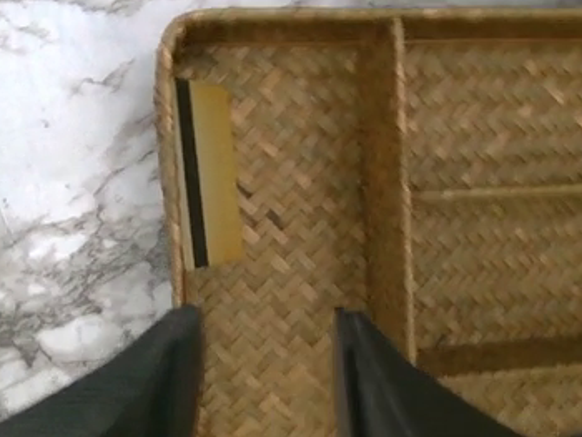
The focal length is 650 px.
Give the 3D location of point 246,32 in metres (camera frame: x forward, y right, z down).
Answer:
(0.312, -0.021, -0.088)

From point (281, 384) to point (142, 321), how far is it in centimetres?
7.9

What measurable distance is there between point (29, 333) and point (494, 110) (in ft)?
0.880

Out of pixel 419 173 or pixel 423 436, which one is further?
pixel 419 173

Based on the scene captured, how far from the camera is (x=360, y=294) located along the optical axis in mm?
344

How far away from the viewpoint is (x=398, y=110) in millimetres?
285

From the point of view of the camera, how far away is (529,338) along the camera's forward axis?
1.185ft

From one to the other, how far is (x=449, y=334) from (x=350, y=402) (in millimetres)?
252

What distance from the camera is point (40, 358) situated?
0.320 metres

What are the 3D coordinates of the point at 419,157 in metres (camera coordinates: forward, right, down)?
(0.348, 0.069, -0.033)

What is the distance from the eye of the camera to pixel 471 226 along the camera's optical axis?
35.5 cm

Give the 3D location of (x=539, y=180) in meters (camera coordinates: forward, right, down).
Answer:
(0.360, 0.138, -0.021)

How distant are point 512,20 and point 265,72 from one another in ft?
0.396

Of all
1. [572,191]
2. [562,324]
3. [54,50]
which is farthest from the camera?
[562,324]

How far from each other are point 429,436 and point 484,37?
305mm

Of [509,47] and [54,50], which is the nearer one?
[54,50]

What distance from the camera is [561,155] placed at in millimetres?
361

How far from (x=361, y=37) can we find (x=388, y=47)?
33mm

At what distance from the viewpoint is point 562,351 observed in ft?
1.081

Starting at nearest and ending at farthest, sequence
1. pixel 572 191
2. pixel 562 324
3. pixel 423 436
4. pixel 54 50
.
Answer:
pixel 423 436, pixel 54 50, pixel 572 191, pixel 562 324

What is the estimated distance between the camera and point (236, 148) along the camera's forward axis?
33.2 cm

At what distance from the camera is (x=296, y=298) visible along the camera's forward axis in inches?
13.35
